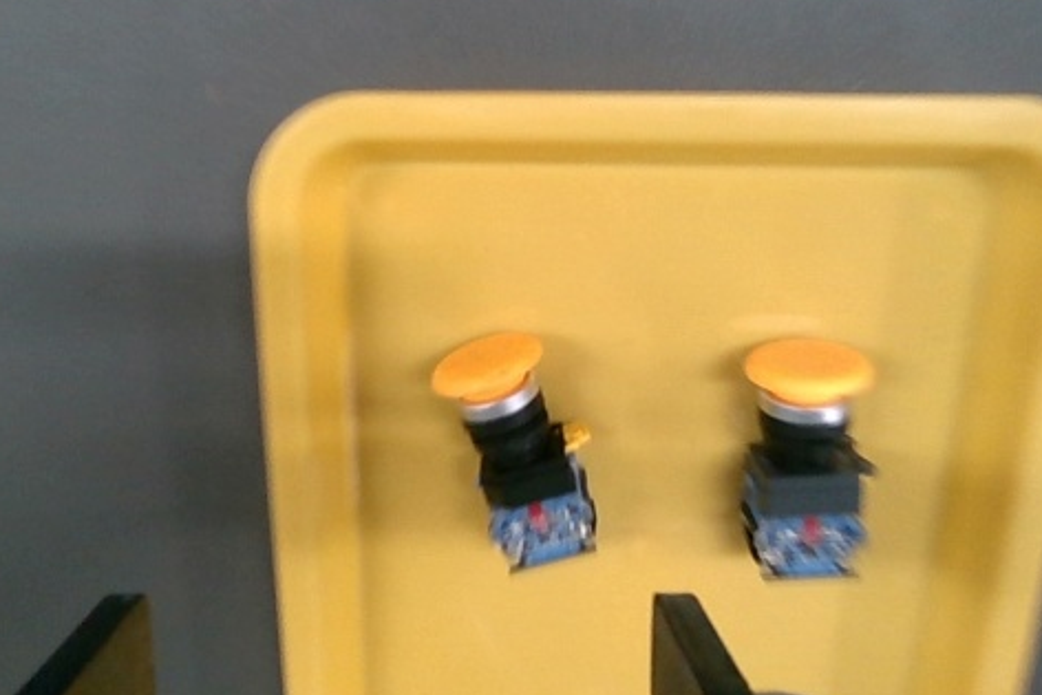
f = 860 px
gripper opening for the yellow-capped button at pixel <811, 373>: 38mm
